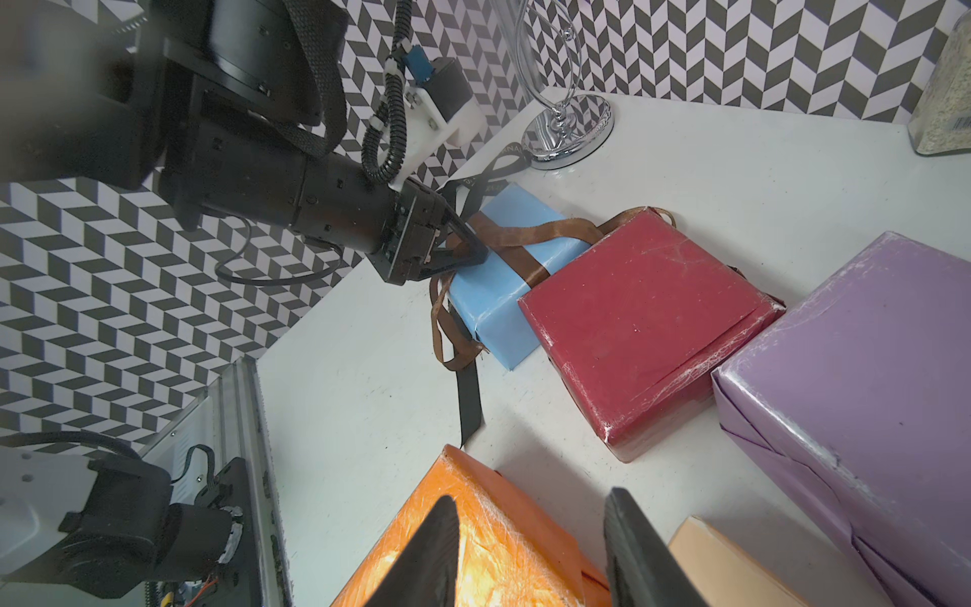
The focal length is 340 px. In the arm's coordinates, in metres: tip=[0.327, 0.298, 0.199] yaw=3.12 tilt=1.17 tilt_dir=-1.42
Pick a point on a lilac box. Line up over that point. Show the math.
Lilac box: pixel (844, 397)
Where the gripper would land: (611, 569)
Error right in the image ≈ 0.135 m
Error up in the image ≈ 0.058 m
Image right, in the arm's axes = (cos(yaw), sin(yaw)) = (cos(3.12), sin(3.12)) = (-1.000, 0.022)
Image up, in the arm's axes = (-sin(yaw), cos(yaw)) = (-0.022, -1.000)
Move = error right × image right + error up × image up = 0.135 × (-1.000, 0.022) + 0.058 × (-0.022, -1.000) = (-0.136, -0.055) m
New position = tip + move = (0.327, 0.298) + (-0.136, -0.055) = (0.191, 0.243) m
Length of the move = √((-0.136)² + (-0.055)²) = 0.147 m
Lined up to begin with (within 0.02 m)? 0.147 ≥ 0.02, so no
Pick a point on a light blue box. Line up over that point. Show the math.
Light blue box: pixel (487, 289)
Where the gripper would land: (611, 569)
Error right in the image ≈ -0.066 m
Error up in the image ≈ 0.193 m
Image right, in the arm's axes = (cos(yaw), sin(yaw)) = (cos(3.12), sin(3.12)) = (-1.000, 0.022)
Image up, in the arm's axes = (-sin(yaw), cos(yaw)) = (-0.022, -1.000)
Move = error right × image right + error up × image up = -0.066 × (-1.000, 0.022) + 0.193 × (-0.022, -1.000) = (0.062, -0.194) m
New position = tip + move = (0.327, 0.298) + (0.062, -0.194) = (0.389, 0.104) m
Length of the move = √(0.062² + (-0.194)²) = 0.204 m
Lined up to begin with (within 0.02 m)? 0.204 ≥ 0.02, so no
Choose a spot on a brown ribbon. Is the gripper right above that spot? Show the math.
Brown ribbon: pixel (507, 241)
Where the gripper would land: (611, 569)
Error right in the image ≈ -0.045 m
Error up in the image ≈ 0.241 m
Image right, in the arm's axes = (cos(yaw), sin(yaw)) = (cos(3.12), sin(3.12)) = (-1.000, 0.022)
Image up, in the arm's axes = (-sin(yaw), cos(yaw)) = (-0.022, -1.000)
Move = error right × image right + error up × image up = -0.045 × (-1.000, 0.022) + 0.241 × (-0.022, -1.000) = (0.040, -0.242) m
New position = tip + move = (0.327, 0.298) + (0.040, -0.242) = (0.367, 0.056) m
Length of the move = √(0.040² + (-0.242)²) = 0.245 m
Lined up (within 0.02 m)? 0.245 ≥ 0.02, so no
